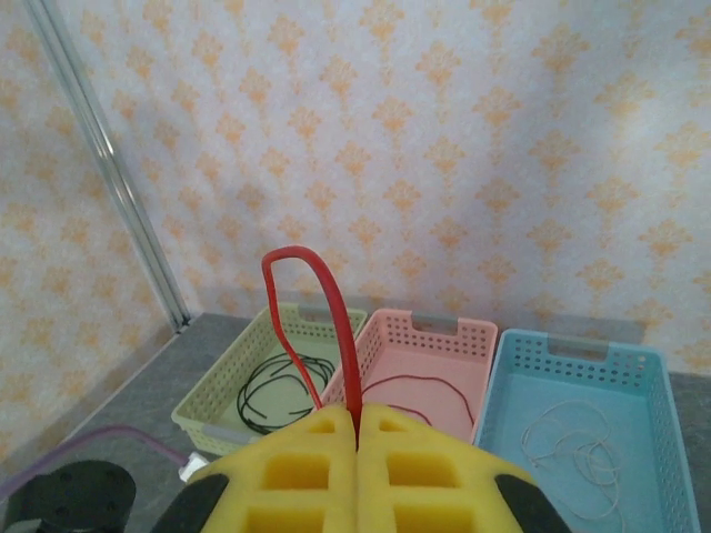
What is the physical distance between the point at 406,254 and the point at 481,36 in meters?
0.339

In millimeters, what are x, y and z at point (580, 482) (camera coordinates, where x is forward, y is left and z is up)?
(526, -269, -268)

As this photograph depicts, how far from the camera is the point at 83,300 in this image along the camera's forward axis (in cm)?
82.1

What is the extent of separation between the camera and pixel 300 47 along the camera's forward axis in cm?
61.2

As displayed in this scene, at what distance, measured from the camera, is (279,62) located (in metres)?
0.635

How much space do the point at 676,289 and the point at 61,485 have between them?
0.711 m

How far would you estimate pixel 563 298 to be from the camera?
662 millimetres

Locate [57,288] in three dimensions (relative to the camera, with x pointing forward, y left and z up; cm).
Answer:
(77.4, 54.5, -4.5)

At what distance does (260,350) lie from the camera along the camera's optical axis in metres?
0.809

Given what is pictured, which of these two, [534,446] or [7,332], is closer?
[534,446]

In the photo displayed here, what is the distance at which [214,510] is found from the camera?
0.182 ft

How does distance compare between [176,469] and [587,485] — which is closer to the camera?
[587,485]

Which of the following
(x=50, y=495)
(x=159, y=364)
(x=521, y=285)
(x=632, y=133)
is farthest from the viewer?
(x=159, y=364)

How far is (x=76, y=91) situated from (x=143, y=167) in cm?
16.4

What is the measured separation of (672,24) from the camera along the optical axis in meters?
0.455

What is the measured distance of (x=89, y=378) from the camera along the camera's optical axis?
33.04 inches

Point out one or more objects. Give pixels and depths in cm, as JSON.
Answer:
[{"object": "green basket", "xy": [228, 366], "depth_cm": 73.0}]

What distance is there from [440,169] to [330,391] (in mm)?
357
